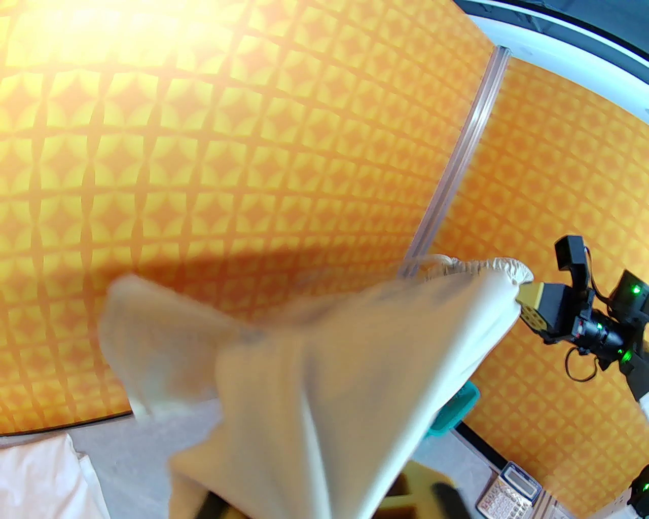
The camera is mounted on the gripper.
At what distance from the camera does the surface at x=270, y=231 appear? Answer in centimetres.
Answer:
56.0
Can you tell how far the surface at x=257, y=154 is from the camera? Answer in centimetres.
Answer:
46.2
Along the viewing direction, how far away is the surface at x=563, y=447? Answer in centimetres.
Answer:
58.8
